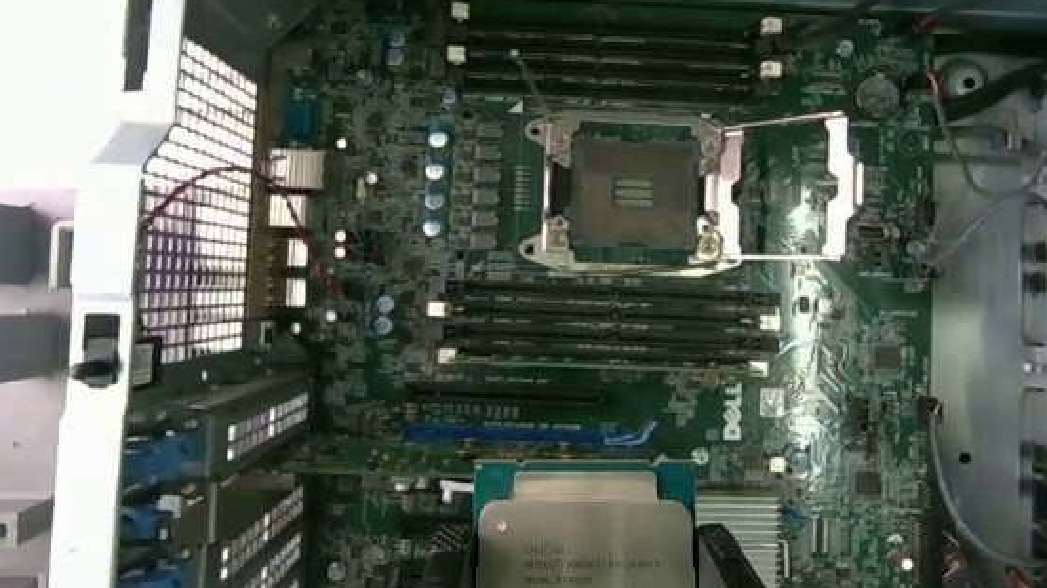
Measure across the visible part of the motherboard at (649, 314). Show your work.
Physical span ≈ 30.5 cm
Endpoints: (271, 312), (929, 316)
Span in the image = sqrt((929 - 271)^2 + (316 - 312)^2) = 658 px
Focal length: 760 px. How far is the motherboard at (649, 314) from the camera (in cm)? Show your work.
Depth = focal length * physical span / span in the image = 760 * 30.5 / 658 = 35.2 cm
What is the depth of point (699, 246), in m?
0.347
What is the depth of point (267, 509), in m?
0.289
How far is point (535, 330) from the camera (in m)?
0.347
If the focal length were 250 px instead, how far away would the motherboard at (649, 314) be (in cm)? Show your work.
Depth = focal length * physical span / span in the image = 250 * 30.5 / 658 = 11.6 cm
